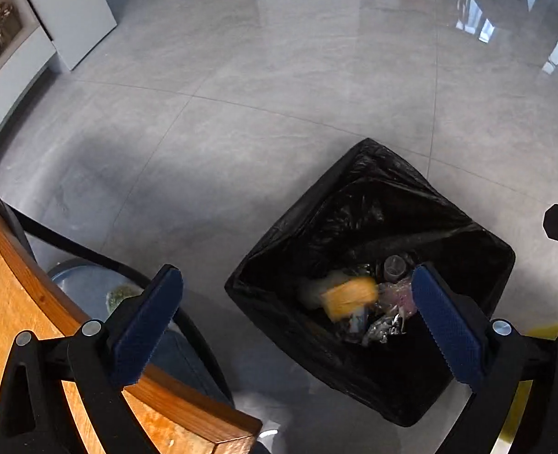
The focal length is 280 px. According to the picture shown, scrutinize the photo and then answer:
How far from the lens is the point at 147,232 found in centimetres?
66.6

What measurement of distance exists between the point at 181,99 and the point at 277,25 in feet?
1.595

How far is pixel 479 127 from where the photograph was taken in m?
0.614

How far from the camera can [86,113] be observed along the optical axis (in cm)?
84.6

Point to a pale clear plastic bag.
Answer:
(313, 288)

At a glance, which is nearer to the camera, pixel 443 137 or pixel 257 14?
pixel 443 137

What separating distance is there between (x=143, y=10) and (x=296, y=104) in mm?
1227

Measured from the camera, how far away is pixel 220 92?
0.785 m

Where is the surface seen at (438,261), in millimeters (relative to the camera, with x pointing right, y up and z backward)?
(268, -64, -423)

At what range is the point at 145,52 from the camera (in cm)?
92.2

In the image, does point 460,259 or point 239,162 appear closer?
point 460,259

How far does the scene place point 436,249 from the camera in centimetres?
41.9

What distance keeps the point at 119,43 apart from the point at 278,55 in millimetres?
850

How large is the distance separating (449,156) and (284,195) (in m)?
0.422

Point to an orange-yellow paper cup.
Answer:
(350, 298)

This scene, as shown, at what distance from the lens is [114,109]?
824 mm

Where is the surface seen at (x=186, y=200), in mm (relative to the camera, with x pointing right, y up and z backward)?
(-231, 64, -680)

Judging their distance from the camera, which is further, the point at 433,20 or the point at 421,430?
the point at 433,20

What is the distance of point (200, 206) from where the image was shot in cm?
66.9
